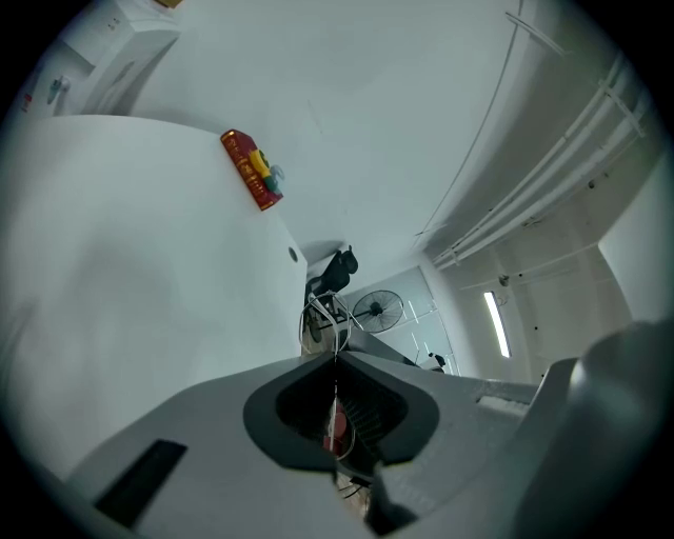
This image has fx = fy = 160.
(1) nearer the camera? the point at (382, 180) or the point at (378, 131)
Solution: the point at (378, 131)
(2) Tell me the distance between the point at (378, 131) and the point at (225, 176). Use centimeters. Roughly is fine.
Solution: 74cm
(3) Say which is nearer to the lens: the point at (461, 373) or the point at (225, 176).
Solution: the point at (225, 176)
(4) camera to the point at (447, 300) distance pls
Use centimeters. Roughly is fine.
Solution: 311cm
